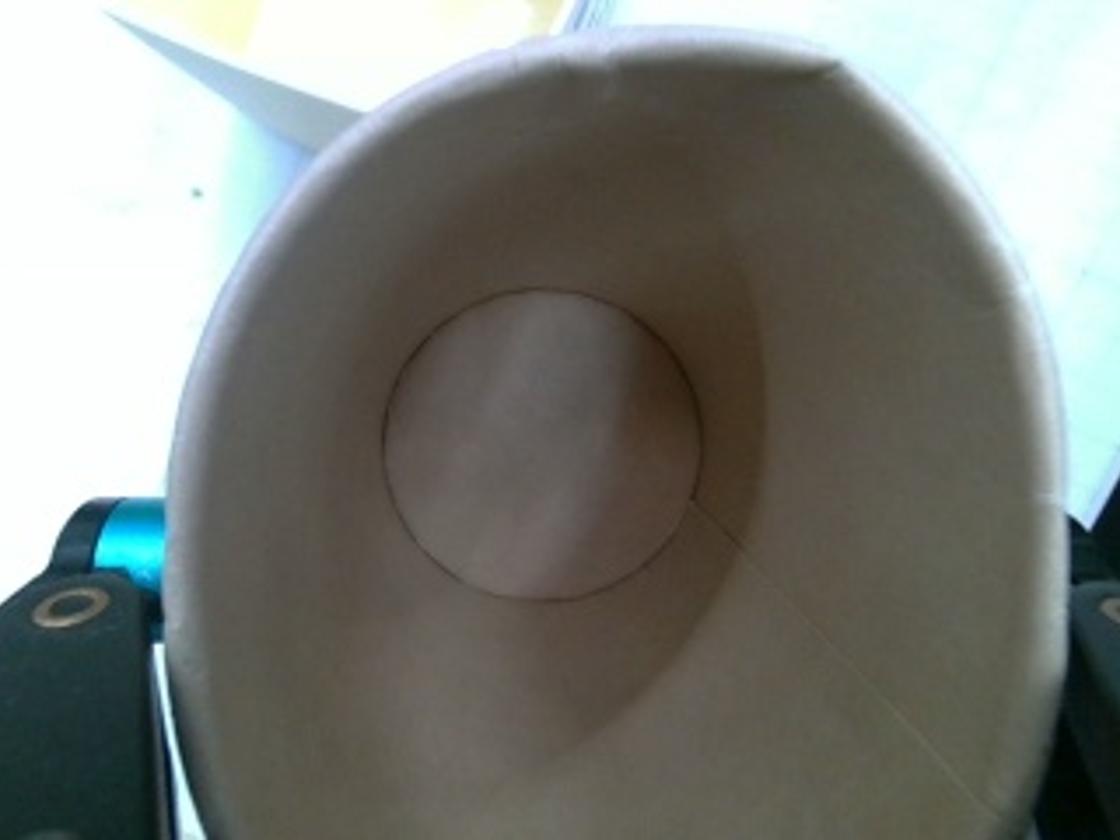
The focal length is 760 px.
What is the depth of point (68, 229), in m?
0.349
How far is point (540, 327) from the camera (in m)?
0.125
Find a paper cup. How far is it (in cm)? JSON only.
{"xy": [614, 456], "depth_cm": 12.3}
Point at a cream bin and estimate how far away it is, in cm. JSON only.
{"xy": [334, 54], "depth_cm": 33.1}
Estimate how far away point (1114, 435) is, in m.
0.314
